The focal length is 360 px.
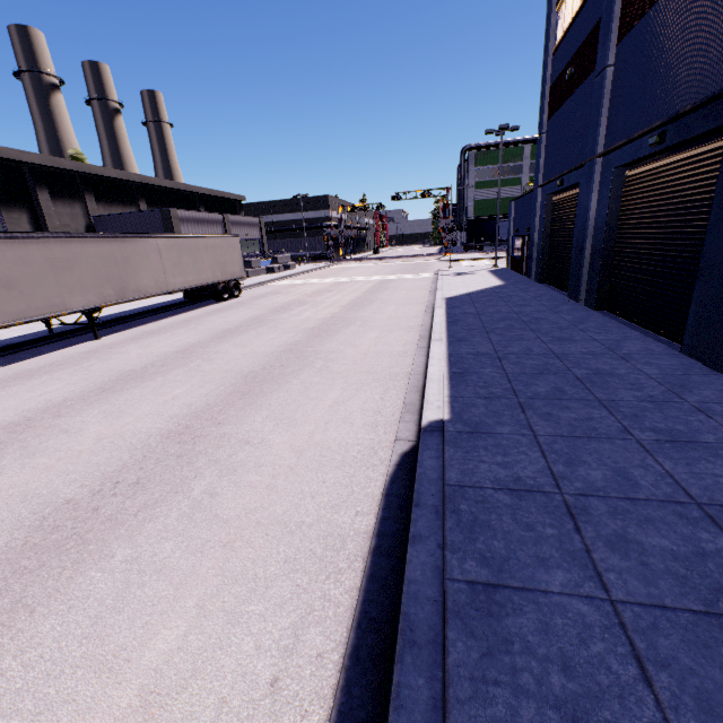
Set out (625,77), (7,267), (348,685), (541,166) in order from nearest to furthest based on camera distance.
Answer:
1. (348,685)
2. (625,77)
3. (7,267)
4. (541,166)

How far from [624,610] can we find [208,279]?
879 inches

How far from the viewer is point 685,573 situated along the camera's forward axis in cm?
295

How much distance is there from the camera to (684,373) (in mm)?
6762

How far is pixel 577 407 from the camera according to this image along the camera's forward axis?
227 inches

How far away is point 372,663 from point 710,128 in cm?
1073

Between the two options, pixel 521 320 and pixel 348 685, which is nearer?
pixel 348 685

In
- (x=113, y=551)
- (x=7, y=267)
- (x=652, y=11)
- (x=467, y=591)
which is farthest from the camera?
(x=7, y=267)

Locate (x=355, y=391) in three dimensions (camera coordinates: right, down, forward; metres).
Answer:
(-0.13, 0.64, 7.69)

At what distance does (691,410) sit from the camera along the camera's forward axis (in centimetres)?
543

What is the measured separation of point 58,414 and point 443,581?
8481 millimetres

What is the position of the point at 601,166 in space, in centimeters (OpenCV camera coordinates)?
(806, -654, 1213)

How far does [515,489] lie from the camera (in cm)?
404

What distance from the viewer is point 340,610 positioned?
3.12m

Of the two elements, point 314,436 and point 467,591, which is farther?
point 314,436

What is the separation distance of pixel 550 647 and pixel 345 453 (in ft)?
11.1

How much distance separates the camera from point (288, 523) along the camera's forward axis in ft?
13.6

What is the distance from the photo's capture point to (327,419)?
654cm

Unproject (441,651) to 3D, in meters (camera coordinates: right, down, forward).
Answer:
(0.55, 2.00, 2.49)

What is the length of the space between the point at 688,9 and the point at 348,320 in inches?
470

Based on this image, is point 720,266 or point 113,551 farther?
point 720,266

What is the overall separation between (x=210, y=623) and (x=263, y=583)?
511mm

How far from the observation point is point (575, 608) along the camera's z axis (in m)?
2.74
